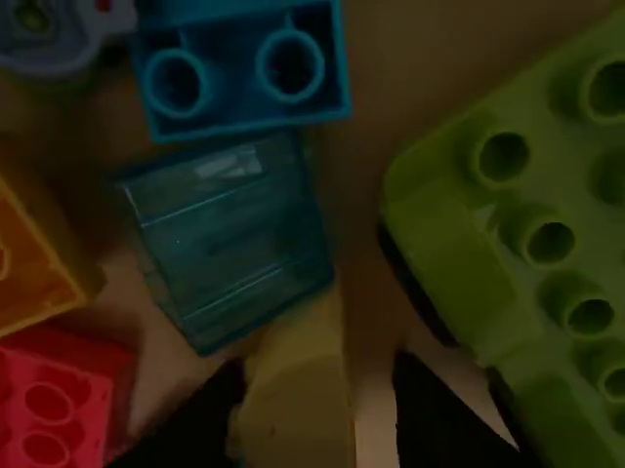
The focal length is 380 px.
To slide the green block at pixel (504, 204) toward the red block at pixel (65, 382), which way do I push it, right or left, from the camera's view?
left

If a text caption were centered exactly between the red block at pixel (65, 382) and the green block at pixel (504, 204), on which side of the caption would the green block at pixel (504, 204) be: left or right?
right

